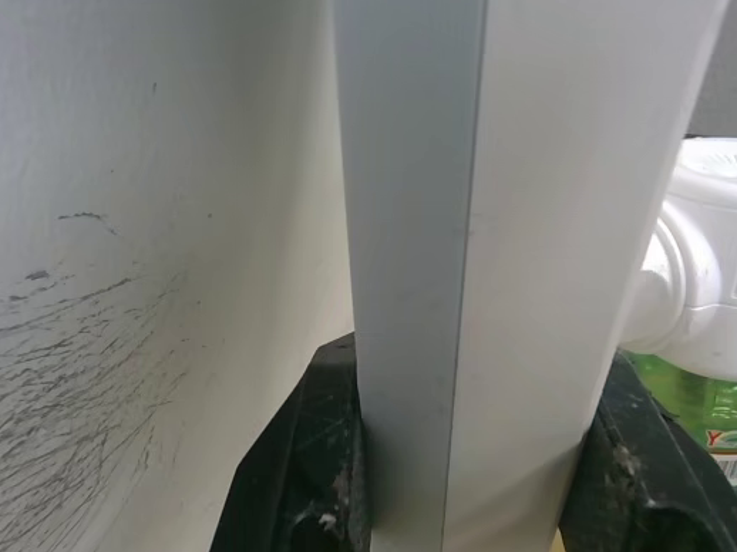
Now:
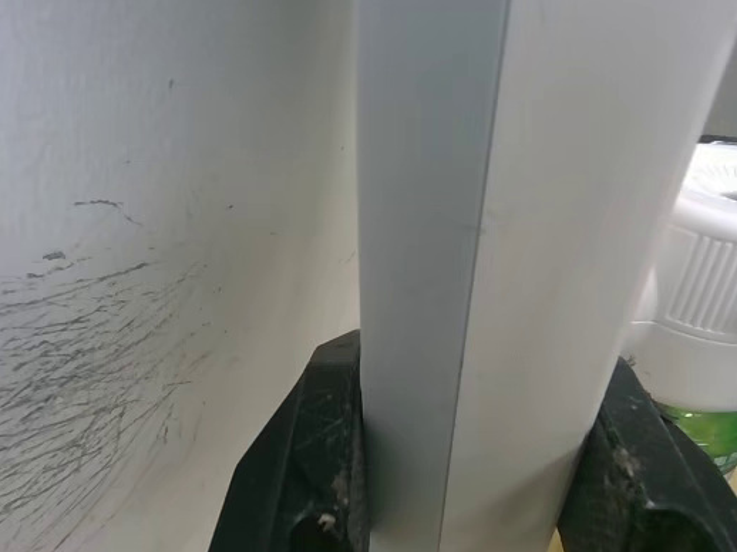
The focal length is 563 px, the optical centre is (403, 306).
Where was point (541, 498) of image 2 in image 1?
on the gripper
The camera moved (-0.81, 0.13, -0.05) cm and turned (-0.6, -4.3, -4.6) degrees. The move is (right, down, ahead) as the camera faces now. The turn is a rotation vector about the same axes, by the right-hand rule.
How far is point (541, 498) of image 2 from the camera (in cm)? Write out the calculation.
Same point in image 1: it moves with the camera, so can't triangulate
Depth ≈ 7.0 cm
